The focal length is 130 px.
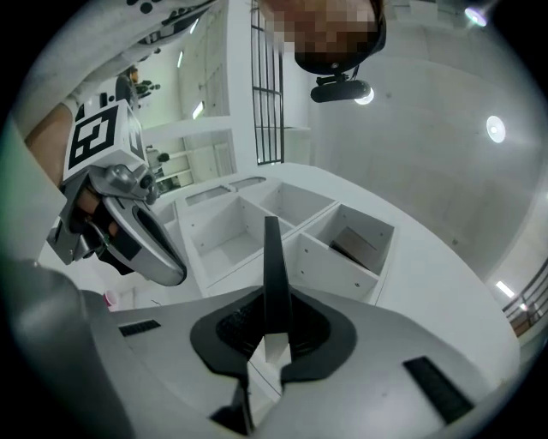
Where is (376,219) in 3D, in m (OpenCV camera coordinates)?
(0.475, 0.012, 0.520)

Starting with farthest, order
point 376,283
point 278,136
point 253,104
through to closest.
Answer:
1. point 278,136
2. point 253,104
3. point 376,283

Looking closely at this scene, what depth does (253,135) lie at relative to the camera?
8.511 ft

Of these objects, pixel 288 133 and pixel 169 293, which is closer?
pixel 169 293

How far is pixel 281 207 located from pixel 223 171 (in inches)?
111.22

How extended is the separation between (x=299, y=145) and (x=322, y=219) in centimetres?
451.3

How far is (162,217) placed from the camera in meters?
0.72

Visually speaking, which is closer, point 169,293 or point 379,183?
point 169,293

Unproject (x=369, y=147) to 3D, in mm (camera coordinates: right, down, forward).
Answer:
(2333, -1740, 2565)

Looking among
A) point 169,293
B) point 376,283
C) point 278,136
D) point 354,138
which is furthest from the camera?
point 278,136

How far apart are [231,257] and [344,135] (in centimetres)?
387.8

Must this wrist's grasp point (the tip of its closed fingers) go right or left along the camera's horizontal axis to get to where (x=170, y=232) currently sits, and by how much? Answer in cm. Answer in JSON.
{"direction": "left", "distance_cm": 52.3}

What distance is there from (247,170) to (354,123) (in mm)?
2929

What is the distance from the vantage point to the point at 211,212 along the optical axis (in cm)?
67.2

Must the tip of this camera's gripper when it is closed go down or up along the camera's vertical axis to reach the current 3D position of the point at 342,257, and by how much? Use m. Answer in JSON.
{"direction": "down", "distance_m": 0.072}

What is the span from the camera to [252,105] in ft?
7.40

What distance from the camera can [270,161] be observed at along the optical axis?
10.918 feet

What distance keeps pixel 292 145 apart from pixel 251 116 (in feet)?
6.95

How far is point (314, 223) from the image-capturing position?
49.9 cm

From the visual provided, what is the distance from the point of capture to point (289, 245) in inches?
17.40

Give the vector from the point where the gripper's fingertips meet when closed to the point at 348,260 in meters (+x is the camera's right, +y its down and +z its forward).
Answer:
(0.226, 0.079, 0.240)

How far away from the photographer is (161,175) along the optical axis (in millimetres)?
4745

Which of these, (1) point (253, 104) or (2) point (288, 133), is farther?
(2) point (288, 133)

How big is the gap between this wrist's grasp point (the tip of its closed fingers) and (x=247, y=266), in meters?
0.27

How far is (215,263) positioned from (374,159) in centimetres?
382.8

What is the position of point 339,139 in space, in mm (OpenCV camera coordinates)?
(1760, -2149, 3048)

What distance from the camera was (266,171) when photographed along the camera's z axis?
2.57m
